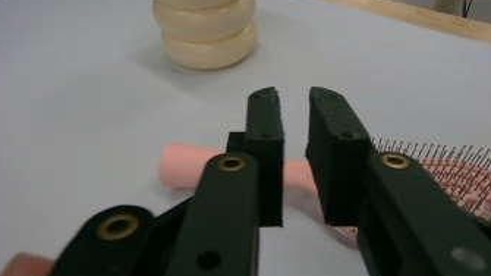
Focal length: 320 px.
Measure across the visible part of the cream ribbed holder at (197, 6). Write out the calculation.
Actual span ≈ 9.5 cm
Edges: (153, 9), (254, 4)
Span in the image = sqrt((254 - 153)^2 + (9 - 4)^2) = 101 px
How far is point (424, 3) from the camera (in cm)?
205.9
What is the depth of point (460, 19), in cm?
43.5
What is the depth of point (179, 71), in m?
0.330
